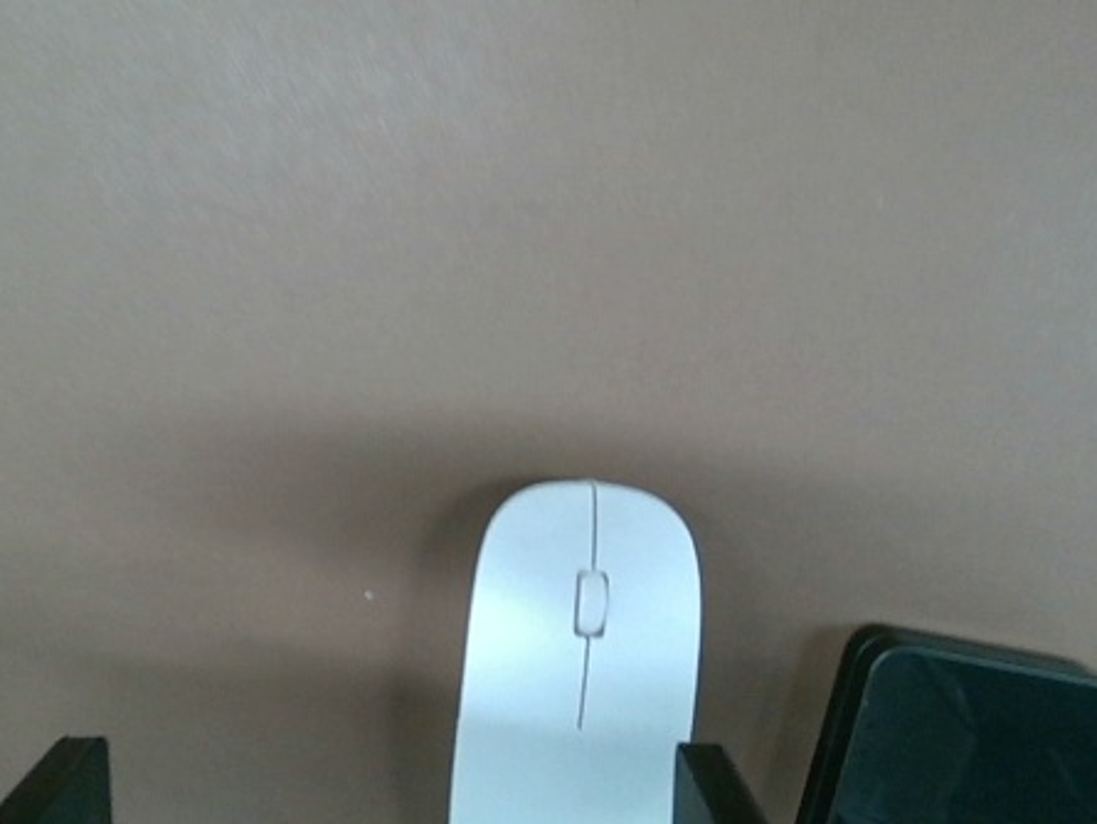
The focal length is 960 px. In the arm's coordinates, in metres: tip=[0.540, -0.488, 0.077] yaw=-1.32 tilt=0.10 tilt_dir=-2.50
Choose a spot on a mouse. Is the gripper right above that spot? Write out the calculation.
Mouse: at (585, 613)
Spot straight below the gripper: (402, 576)
Offset right in the picture ~ 0.046 m
Offset up in the picture ~ -0.003 m
Picture right, in the arm's axes = (cos(yaw), sin(yaw)) = (cos(-1.32), sin(-1.32)) = (0.248, -0.969)
Picture up, in the arm's axes = (-sin(yaw), cos(yaw)) = (0.969, 0.248)
Move = offset right * picture right + offset up * picture up = 0.046 * (0.248, -0.969) + (-0.003) * (0.969, 0.248) = (0.009, -0.045) m
Goal = tip + move = (0.540, -0.488) + (0.009, -0.045) = (0.549, -0.533) m
Distance to move = sqrt(0.009**2 + (-0.045)**2) = 0.046 m
Lined up (within 0.02 m)? 0.046 >= 0.02, so no
